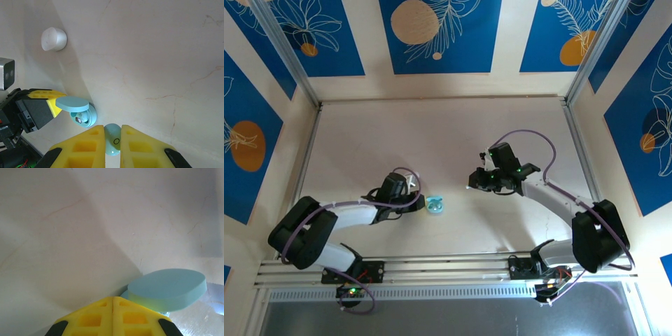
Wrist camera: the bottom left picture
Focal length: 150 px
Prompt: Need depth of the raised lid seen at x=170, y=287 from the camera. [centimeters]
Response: Maybe 9.0 centimeters.

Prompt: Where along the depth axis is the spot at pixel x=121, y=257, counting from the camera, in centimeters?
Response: About 12.0 centimeters.

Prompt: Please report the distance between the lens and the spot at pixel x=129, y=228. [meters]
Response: Roughly 0.126 meters.

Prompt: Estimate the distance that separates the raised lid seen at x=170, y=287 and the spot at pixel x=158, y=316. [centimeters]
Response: My estimate is 3.0 centimeters.

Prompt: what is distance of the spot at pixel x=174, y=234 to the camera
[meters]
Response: It's about 0.169 meters away.

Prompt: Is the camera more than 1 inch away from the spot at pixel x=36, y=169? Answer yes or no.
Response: yes

